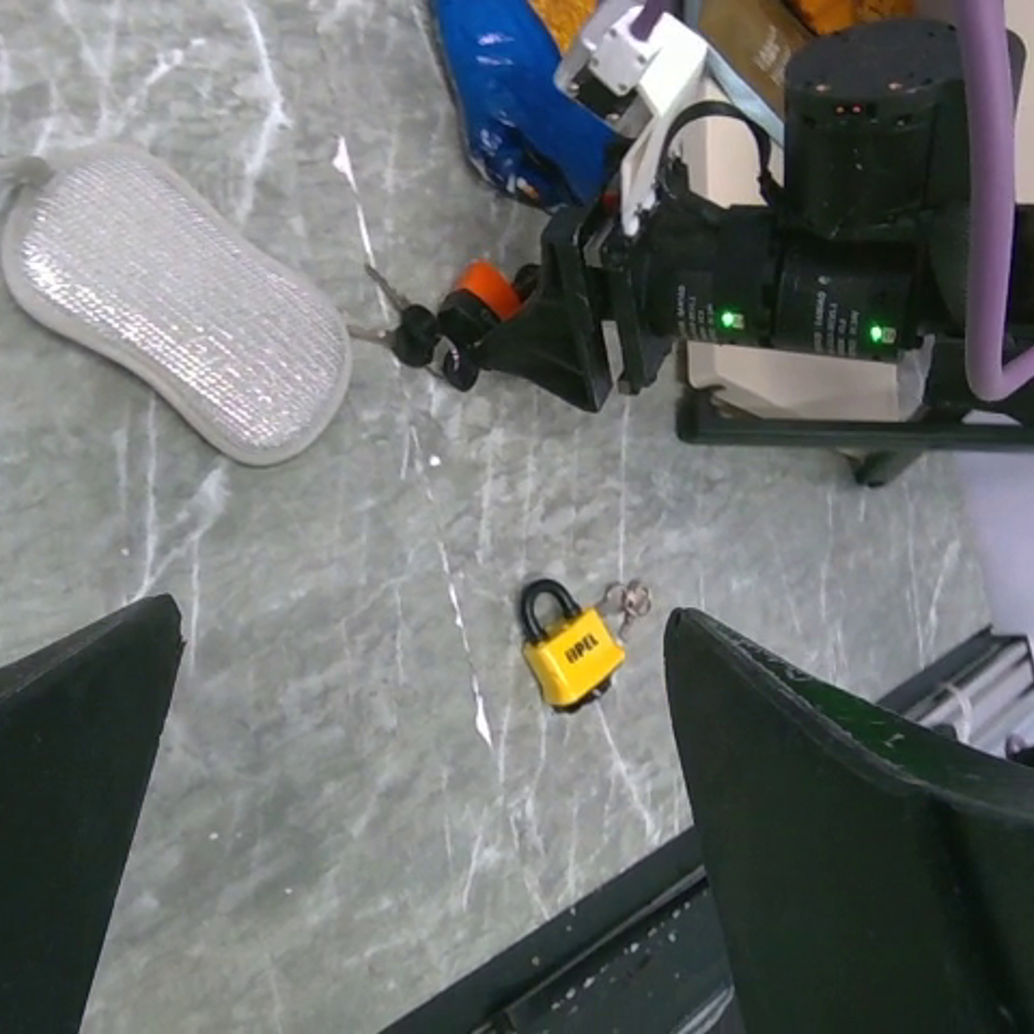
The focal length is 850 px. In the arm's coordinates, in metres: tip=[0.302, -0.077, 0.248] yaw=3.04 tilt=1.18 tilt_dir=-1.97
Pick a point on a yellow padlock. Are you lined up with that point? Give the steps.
Yellow padlock: at (574, 655)
Spot straight below the gripper: (109, 660)
Gap right in the picture ≈ 0.230 m
Gap up in the picture ≈ 0.009 m
Picture right, in the arm's axes = (cos(yaw), sin(yaw)) = (cos(3.04), sin(3.04)) = (-0.995, 0.101)
Picture up, in the arm's axes = (-sin(yaw), cos(yaw)) = (-0.101, -0.995)
Move = gap right * picture right + gap up * picture up = 0.230 * (-0.995, 0.101) + 0.009 * (-0.101, -0.995) = (-0.230, 0.014) m
Target = tip + move = (0.302, -0.077) + (-0.230, 0.014) = (0.072, -0.063) m
Length of the move = sqrt((-0.230)^2 + 0.014^2) = 0.230 m
Lined up (within 0.02 m)? 0.230 >= 0.02, so no
